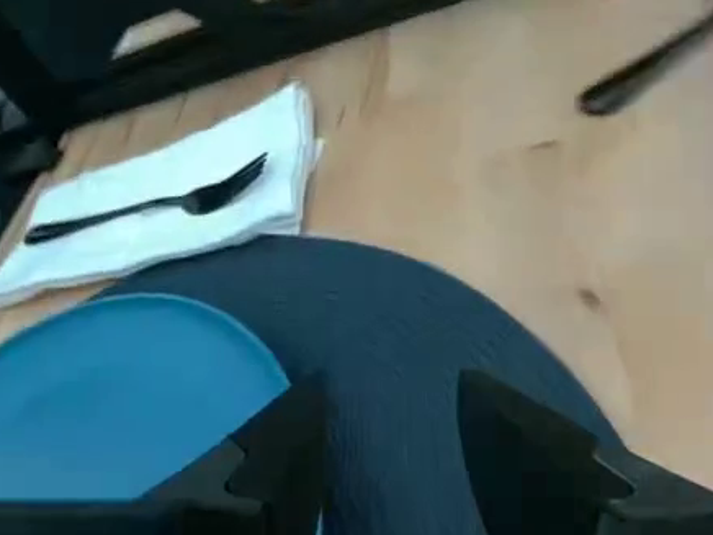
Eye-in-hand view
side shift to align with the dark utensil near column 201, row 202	left 94 mm
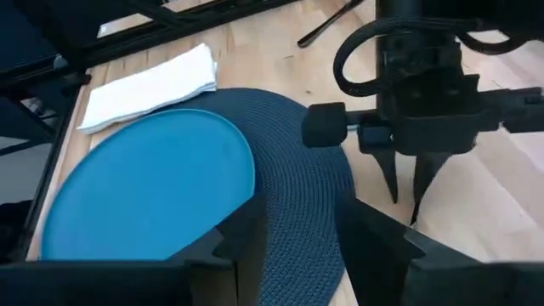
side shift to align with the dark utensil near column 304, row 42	right 45 mm
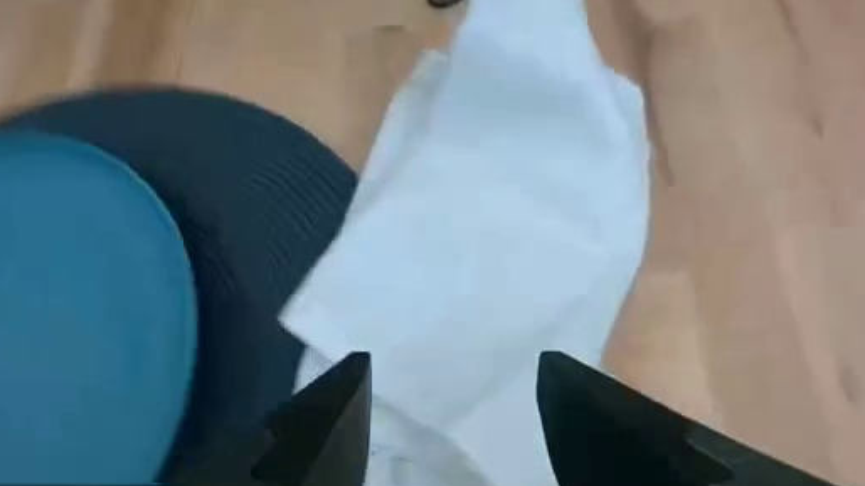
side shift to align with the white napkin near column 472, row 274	right 22 mm
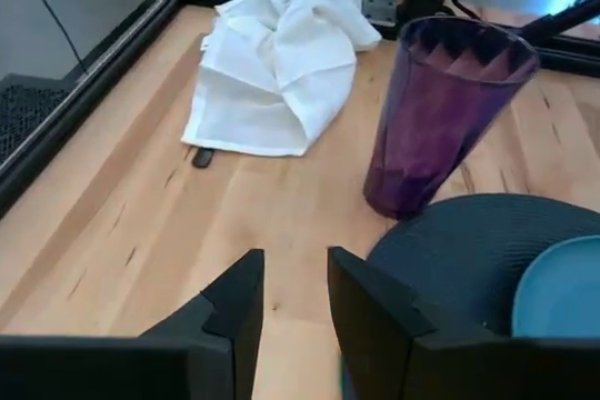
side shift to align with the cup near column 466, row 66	right 143 mm
